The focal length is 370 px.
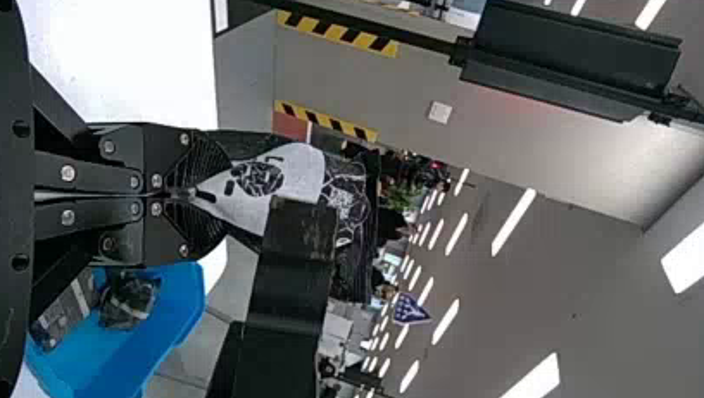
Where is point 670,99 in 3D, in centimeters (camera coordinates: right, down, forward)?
(117.1, -36.9, 137.2)

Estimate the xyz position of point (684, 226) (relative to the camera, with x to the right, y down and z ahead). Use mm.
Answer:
(1879, 156, 2118)

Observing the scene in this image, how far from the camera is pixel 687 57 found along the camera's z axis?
8.451 ft

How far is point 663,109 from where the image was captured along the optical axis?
137.3 cm

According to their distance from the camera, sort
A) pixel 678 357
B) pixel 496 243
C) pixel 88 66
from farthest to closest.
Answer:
pixel 496 243 → pixel 678 357 → pixel 88 66

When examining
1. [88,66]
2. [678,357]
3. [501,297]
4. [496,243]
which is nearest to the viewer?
[88,66]

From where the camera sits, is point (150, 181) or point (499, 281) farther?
point (499, 281)

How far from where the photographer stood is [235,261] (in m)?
3.168

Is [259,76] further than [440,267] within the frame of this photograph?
No

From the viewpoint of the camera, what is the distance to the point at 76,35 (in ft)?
1.169

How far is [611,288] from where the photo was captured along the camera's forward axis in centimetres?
255.5

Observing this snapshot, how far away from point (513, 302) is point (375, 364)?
4564 mm

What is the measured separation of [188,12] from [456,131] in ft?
7.109

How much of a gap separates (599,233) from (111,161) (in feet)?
11.328

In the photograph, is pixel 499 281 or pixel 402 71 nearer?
pixel 402 71

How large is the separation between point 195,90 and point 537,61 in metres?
1.352

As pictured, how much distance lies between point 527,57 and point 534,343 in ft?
8.963

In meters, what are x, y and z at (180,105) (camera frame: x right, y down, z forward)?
(-0.254, -0.138, 0.545)

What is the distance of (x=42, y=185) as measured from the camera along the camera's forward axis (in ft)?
0.400

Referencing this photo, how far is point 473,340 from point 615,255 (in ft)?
7.947

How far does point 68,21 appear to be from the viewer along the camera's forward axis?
0.344m

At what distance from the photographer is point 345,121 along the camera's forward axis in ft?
8.812

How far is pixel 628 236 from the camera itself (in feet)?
8.439
